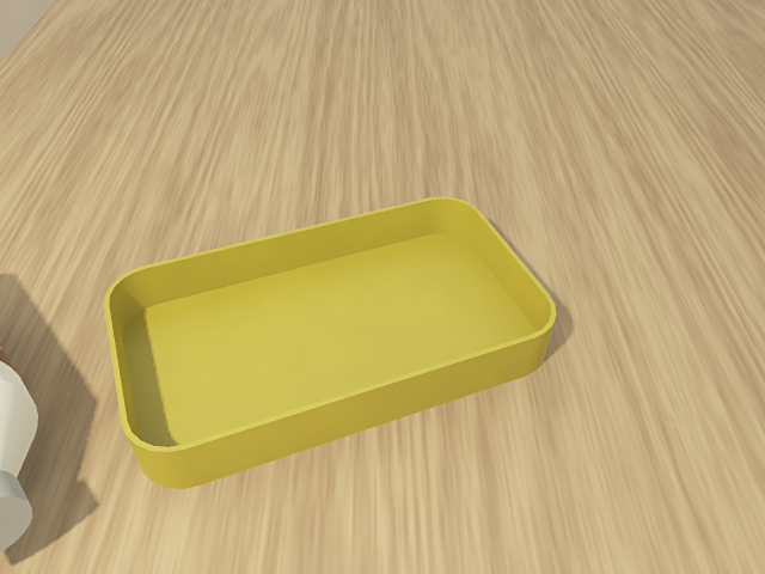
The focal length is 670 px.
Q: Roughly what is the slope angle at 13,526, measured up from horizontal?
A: 90 degrees
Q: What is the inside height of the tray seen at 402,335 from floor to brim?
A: 2.5 cm
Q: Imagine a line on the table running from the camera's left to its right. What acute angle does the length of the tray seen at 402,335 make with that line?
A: 22 degrees
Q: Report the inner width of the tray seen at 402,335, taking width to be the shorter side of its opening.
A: 10.6 cm
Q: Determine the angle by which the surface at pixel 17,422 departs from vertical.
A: 10 degrees
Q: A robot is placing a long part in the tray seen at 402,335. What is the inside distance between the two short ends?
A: 19.0 cm
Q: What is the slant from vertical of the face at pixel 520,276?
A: 1 degree
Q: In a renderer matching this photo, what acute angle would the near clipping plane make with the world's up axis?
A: 44 degrees
